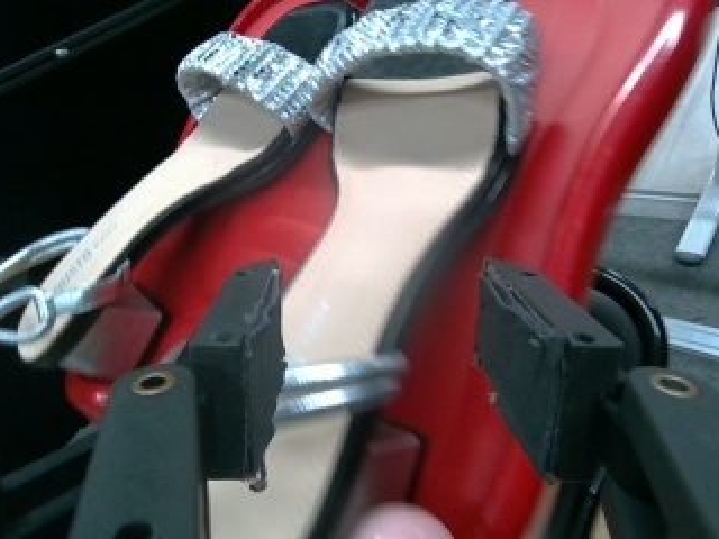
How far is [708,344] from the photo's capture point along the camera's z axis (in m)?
1.202

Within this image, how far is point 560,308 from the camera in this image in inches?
3.24

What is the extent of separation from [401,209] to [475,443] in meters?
0.082

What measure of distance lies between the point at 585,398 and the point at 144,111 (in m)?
1.362

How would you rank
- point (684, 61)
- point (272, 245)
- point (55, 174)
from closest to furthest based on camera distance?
1. point (684, 61)
2. point (272, 245)
3. point (55, 174)

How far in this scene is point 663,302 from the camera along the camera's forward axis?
1.329 meters

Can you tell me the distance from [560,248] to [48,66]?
125.8 centimetres

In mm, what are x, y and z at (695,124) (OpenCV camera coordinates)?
(1241, -537, 1850)

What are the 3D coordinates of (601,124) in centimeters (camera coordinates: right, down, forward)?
(8.1, -4.9, 16.8)

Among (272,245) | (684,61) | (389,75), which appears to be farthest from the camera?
(272,245)

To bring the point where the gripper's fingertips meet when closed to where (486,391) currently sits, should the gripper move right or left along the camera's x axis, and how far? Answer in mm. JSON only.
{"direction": "right", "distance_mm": 37}

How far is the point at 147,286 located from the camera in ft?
0.929

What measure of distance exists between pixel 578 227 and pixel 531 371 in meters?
0.094

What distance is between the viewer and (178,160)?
0.892ft

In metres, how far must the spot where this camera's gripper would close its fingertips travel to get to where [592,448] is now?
0.053

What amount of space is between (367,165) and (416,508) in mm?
128

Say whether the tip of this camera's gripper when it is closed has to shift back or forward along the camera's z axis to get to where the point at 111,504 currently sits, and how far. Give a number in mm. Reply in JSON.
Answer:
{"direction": "back", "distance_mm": 65}

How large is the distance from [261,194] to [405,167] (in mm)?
91

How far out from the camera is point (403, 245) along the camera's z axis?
16.6 cm

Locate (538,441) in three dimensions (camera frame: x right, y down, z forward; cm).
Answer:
(2.8, 2.7, 7.9)

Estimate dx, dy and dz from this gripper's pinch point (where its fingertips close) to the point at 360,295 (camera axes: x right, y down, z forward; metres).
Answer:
(-0.004, 0.002, 0.046)

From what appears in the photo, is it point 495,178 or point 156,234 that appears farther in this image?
point 156,234

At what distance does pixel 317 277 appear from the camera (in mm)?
171

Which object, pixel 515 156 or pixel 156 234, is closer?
pixel 515 156

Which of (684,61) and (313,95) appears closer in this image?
(684,61)

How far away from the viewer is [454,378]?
166mm

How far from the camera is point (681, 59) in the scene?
167 millimetres
